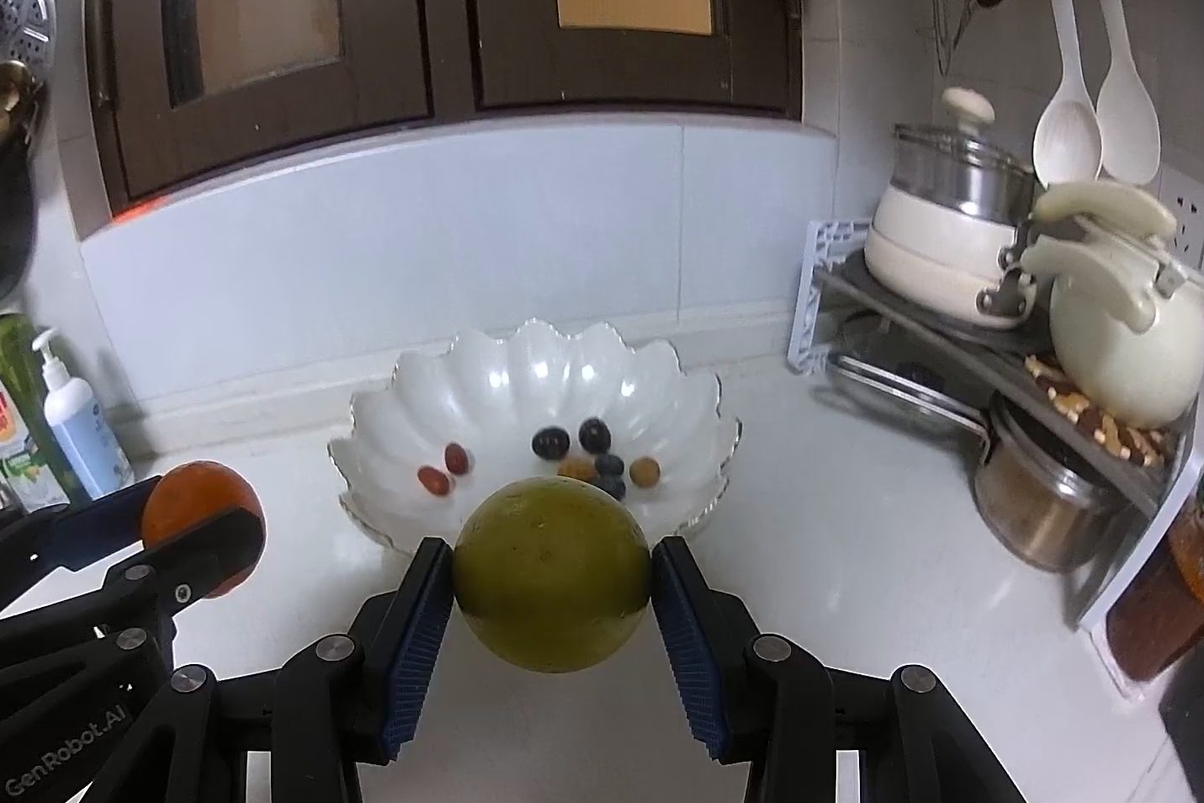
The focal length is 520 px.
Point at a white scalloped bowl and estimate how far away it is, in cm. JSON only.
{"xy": [485, 395], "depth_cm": 46.1}
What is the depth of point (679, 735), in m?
0.23
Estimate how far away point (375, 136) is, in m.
0.41
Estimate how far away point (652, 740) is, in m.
0.23
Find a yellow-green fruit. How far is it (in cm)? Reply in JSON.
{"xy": [551, 569], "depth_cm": 10.3}
